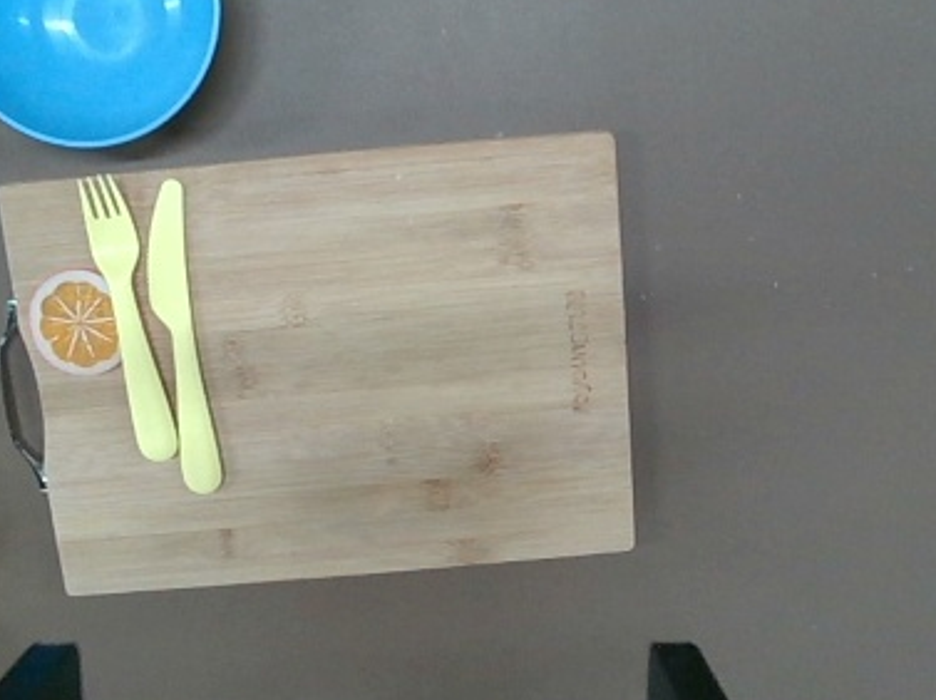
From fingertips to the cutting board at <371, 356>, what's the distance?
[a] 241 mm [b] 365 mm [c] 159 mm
b
